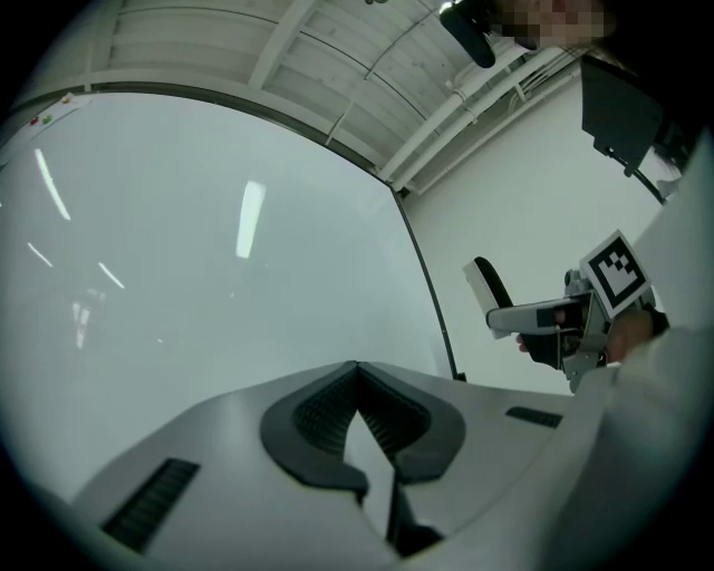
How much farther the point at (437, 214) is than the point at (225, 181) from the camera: forty-five inches.
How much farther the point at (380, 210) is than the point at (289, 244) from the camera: eight inches.
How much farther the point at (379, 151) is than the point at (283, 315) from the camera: forty-seven inches.
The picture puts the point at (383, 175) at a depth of forty-eight inches.
